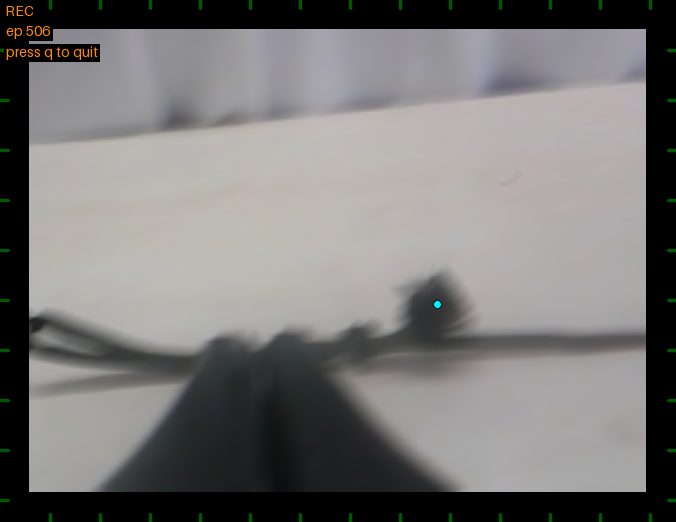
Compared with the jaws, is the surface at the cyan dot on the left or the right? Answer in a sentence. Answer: The surface at the cyan dot lies to the gripper's right.
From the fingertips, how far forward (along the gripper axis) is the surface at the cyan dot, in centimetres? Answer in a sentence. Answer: Along where the gripper points, the separation between its tips and the surface at the cyan dot is 29.3 cm.
